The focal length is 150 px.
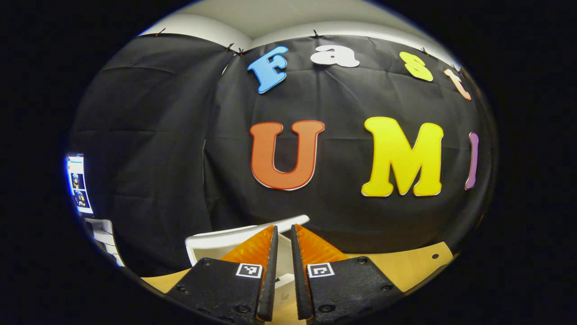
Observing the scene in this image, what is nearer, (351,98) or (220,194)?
(351,98)

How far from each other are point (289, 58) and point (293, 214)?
0.83 metres

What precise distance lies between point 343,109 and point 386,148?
0.22 m

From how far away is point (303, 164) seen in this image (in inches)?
20.02

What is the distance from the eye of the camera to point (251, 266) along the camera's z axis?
6.5cm

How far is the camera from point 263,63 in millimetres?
585

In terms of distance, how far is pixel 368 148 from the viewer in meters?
0.43

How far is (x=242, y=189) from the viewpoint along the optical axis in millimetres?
590

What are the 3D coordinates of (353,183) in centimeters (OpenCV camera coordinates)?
(21.8, 6.4, 44.4)

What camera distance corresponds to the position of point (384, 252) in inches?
15.59

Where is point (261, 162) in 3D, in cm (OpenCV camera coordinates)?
(-10.6, -2.0, 56.6)

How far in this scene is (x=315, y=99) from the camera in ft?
1.63

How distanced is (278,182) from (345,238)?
35.9 cm

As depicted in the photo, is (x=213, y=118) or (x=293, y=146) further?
(x=213, y=118)

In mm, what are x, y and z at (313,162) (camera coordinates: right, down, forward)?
(89, -17, 496)

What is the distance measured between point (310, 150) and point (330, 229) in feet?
1.10

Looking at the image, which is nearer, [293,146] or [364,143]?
[364,143]

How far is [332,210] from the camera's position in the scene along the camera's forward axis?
0.47 m

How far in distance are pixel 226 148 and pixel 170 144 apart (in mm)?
295

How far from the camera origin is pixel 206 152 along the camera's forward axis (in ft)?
2.07

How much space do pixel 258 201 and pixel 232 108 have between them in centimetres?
50.2
